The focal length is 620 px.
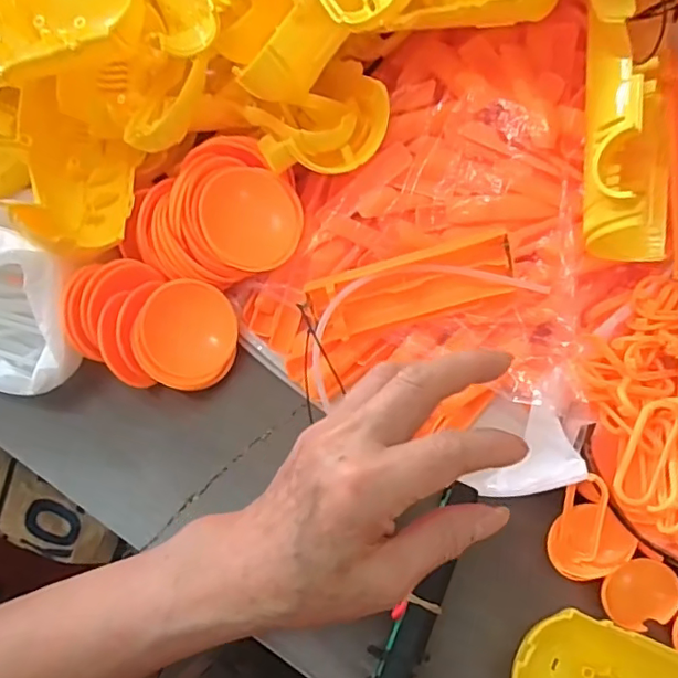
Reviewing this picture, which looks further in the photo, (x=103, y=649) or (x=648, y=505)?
(x=648, y=505)

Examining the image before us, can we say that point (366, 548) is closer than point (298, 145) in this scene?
Yes

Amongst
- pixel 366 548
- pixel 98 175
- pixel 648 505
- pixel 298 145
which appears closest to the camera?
pixel 366 548

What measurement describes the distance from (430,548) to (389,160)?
8.68 inches

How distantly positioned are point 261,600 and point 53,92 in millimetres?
304

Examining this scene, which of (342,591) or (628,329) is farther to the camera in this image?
(628,329)

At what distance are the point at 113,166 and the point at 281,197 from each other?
0.350 feet

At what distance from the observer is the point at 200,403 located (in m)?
0.370

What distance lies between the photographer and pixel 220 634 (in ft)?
0.749

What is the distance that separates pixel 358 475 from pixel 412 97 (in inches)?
9.47

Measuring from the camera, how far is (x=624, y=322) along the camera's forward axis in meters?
0.338

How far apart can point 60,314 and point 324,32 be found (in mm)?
198

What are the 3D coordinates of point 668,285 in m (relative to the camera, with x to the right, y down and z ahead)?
(0.174, -0.026, 0.343)

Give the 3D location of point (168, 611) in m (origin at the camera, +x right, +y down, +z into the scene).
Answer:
(-0.067, 0.107, 0.228)

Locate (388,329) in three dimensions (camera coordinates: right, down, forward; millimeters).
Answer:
(28, -3, 366)

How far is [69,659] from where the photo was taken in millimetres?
234

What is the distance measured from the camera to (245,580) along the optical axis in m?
0.222

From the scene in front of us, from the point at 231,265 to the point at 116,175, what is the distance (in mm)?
94

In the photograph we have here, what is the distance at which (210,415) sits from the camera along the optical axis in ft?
1.209

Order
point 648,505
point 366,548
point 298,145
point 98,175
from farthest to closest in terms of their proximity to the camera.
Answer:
point 98,175 → point 298,145 → point 648,505 → point 366,548

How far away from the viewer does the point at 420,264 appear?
0.344 m

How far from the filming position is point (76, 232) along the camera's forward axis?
37.2 cm

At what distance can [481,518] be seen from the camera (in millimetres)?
240
